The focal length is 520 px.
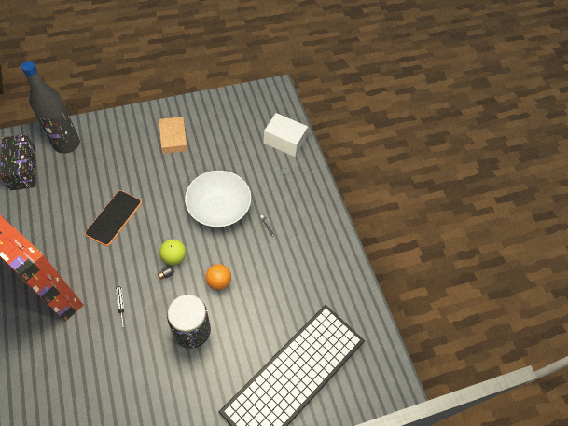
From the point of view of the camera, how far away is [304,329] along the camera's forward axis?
1.257m

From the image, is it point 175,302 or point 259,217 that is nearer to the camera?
point 175,302

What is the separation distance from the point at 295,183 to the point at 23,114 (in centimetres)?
175.3

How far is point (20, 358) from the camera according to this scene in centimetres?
119.7

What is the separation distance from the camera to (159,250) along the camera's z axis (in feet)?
4.285

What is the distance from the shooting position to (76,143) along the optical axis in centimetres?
148.3

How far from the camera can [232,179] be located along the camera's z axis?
56.23 inches

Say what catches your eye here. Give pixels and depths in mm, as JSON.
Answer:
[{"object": "keyboard", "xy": [292, 377], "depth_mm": 1200}, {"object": "box", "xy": [18, 162], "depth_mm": 1375}, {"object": "bowl", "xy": [217, 199], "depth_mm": 1434}]

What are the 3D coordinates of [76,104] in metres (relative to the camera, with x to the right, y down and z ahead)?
(-1.045, -0.544, 2.616)

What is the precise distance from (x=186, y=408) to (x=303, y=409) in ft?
0.869

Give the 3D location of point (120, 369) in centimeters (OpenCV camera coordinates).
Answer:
(-37.7, 36.2, 119.8)

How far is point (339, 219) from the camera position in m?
1.430

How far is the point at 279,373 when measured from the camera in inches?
47.22

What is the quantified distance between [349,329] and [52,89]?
95.9 centimetres

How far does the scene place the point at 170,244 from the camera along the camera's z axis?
129.6 centimetres

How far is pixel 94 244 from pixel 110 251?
0.153ft

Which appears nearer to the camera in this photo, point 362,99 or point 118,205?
point 118,205

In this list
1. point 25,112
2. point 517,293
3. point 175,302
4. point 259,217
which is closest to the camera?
point 175,302
